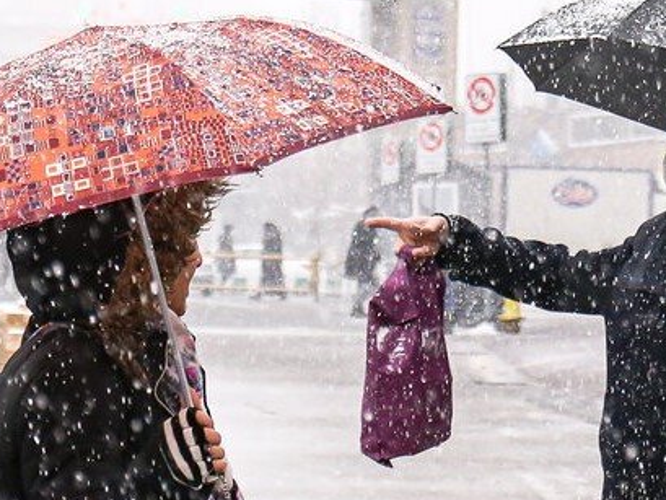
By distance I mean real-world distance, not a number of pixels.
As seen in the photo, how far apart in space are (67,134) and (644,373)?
63.2 inches

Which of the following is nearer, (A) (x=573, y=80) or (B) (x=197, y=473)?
(B) (x=197, y=473)

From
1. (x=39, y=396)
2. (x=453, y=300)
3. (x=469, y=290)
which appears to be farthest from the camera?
(x=469, y=290)

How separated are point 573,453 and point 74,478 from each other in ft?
31.1

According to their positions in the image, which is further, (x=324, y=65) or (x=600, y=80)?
(x=600, y=80)

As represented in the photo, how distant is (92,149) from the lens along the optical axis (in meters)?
3.03

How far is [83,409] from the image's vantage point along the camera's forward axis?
2.98m

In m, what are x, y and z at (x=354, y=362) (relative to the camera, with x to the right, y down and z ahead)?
(0.23, 1.21, 19.27)

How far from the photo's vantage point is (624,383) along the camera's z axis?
412cm

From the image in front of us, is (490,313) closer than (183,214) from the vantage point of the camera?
No

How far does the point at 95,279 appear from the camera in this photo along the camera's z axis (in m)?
3.09

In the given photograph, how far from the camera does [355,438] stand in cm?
1272

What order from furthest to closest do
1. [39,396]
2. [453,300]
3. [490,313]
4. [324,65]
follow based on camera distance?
[490,313] > [453,300] > [324,65] > [39,396]

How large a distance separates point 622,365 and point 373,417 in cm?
58

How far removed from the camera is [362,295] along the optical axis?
26.2m

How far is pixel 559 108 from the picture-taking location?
74.4 meters

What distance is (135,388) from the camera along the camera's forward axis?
3060 mm

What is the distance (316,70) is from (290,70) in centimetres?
7

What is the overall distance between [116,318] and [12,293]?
31.6 metres

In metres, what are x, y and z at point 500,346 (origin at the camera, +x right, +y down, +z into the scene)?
(1.95, 1.12, 21.00)

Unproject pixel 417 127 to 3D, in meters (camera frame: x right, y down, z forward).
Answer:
(1.24, -1.80, 26.29)

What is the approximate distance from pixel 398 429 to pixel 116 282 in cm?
119

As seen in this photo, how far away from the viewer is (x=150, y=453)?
3.01 meters
